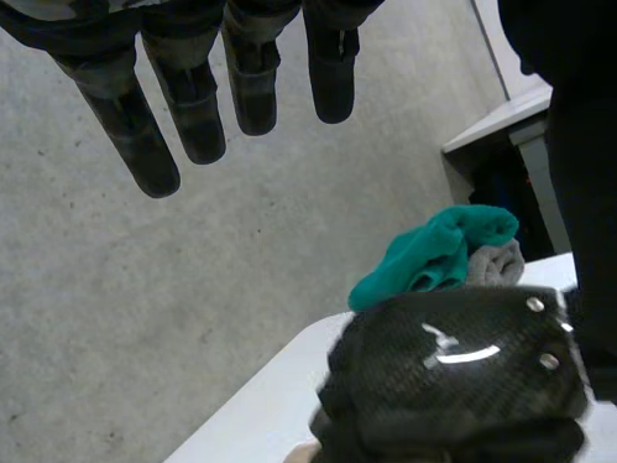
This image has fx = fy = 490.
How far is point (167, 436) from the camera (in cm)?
70.3
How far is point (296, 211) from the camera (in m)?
1.03
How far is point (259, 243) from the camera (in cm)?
93.0
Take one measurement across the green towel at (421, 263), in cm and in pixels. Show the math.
Physical span ≈ 24.6 cm
Opposite edges: (350, 305), (510, 213)
Apparent span = √((510 - 350)² + (305 - 213)²) = 185 px
